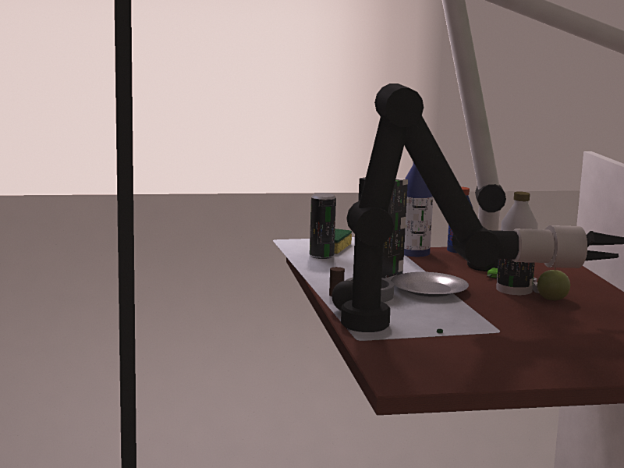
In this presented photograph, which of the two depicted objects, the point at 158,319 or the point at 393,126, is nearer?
the point at 393,126

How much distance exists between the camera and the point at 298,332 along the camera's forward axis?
159.96 inches

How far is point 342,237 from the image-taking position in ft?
7.47

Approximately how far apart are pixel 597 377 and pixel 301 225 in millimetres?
4218

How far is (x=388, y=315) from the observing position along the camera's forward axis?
5.853 ft

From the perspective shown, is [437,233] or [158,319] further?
[437,233]

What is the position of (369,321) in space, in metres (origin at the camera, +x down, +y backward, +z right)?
(0.148, -1.760, 0.097)

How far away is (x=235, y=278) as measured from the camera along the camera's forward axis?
4.75 m

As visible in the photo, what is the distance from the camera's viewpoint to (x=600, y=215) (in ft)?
7.50

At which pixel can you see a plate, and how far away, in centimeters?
(430, 283), 204.8 centimeters

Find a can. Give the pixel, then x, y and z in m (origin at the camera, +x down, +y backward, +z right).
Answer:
(322, 225), at (-0.017, -2.193, 0.022)

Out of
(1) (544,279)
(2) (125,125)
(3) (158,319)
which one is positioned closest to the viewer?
(2) (125,125)

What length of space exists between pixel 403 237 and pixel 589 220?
19.65 inches

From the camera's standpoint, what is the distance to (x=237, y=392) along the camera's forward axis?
3466mm

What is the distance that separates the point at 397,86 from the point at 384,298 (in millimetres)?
427

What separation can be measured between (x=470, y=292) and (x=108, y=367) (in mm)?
1955

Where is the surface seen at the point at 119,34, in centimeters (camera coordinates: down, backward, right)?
(-24.9, -130.3, -24.0)

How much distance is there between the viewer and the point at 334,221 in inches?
86.85

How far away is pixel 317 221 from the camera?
2.19 m
